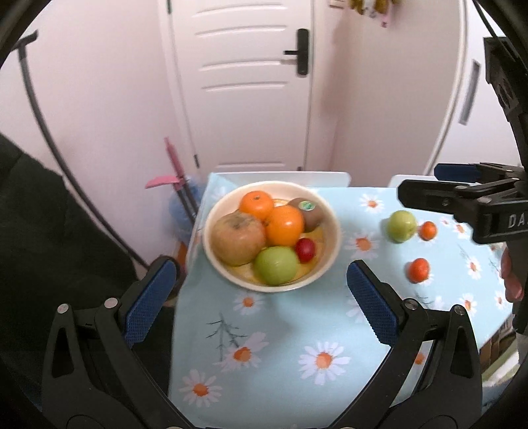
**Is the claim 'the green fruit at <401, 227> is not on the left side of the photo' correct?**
Yes.

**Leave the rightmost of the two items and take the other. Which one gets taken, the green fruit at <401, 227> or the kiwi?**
The kiwi.

